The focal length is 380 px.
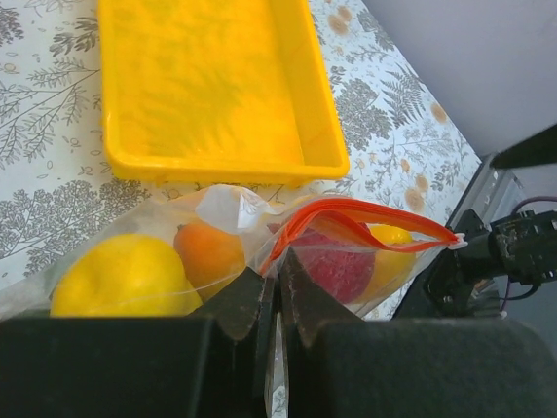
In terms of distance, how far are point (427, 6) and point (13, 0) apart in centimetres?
61.2

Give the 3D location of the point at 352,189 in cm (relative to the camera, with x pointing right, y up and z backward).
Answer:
(9.6, 2.5, -49.9)

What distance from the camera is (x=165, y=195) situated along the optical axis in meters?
0.36

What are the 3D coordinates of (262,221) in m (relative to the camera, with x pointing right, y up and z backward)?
(-0.006, -0.005, -0.142)

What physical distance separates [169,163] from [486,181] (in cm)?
59.3

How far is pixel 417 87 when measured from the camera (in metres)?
0.67

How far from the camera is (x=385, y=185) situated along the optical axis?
535 millimetres

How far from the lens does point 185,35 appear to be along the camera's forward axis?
1.440 feet

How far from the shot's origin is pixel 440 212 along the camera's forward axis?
1.911 feet

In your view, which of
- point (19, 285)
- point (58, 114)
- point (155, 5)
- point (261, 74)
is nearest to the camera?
point (19, 285)

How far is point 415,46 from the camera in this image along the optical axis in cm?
70.3

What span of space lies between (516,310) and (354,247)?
564 mm

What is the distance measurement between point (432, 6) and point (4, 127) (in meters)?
0.66

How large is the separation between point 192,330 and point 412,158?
1.983 ft

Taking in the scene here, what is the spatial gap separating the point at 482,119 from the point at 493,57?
0.12 metres

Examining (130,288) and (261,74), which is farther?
(261,74)

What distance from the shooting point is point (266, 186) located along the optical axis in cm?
42.8

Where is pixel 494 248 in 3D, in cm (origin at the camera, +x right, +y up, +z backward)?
(28.4, -5.3, -49.8)

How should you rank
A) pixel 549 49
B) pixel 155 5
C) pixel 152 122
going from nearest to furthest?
pixel 152 122 → pixel 155 5 → pixel 549 49

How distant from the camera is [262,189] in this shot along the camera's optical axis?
0.42 metres

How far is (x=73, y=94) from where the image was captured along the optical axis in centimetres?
35.1

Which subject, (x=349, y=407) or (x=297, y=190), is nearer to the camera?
(x=349, y=407)
